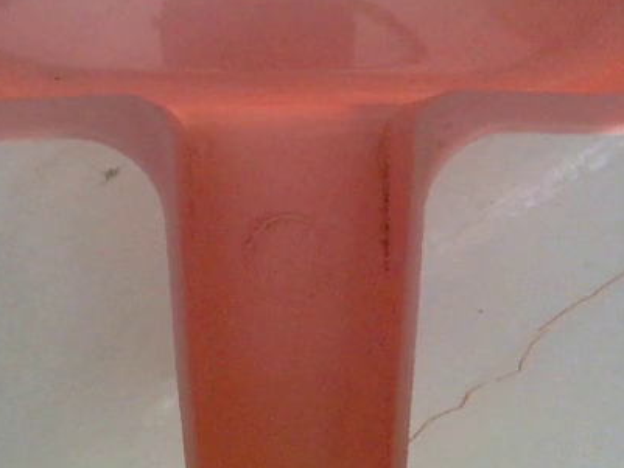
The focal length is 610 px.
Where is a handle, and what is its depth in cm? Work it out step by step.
Location: (296, 204)
Endpoints: (181, 380), (410, 380)
Size in the image = 410 − 181 = 229 px
Physical size ≈ 2.6 cm
Depth = focal length × physical size ÷ size in the image = 610 × 2.6 ÷ 229 = 6.9 cm
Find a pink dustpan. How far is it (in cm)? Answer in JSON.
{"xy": [288, 64], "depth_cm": 9.4}
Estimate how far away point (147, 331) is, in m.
0.111
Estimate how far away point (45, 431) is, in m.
0.116
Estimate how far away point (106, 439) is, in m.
0.118
